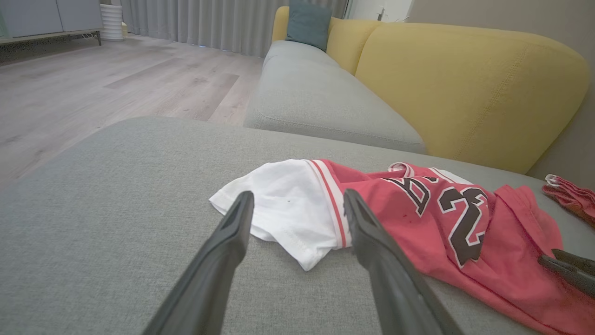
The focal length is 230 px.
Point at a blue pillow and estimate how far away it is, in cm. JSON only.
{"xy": [308, 23], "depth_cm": 240.2}
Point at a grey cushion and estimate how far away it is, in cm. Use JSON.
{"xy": [110, 217], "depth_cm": 21.8}
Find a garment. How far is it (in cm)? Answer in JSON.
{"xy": [474, 234], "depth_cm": 22.9}
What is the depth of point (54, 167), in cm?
27.3
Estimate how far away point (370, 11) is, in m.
2.25
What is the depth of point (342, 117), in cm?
67.3
